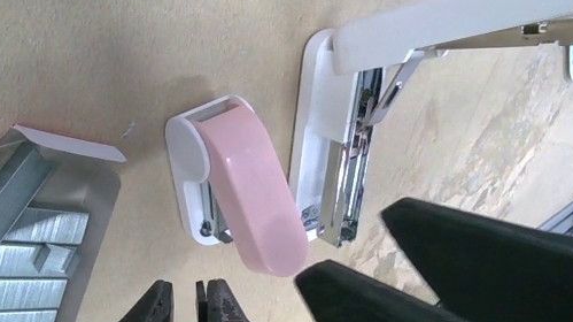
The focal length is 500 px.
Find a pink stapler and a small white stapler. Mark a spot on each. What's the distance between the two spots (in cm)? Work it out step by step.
Pink stapler: pixel (237, 202), depth ≈ 17.2 cm
Small white stapler: pixel (510, 12), depth ≈ 14.5 cm
Difference in the image plane ≈ 9.8 cm
Depth difference = 17.2 - 14.5 = 2.7 cm
Distance = √(difference in the image plane² + depth difference²) = √(9.8² + 2.7²) = 10.2 cm
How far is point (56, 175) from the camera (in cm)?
16.7
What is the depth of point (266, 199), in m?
0.176
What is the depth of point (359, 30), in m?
0.189
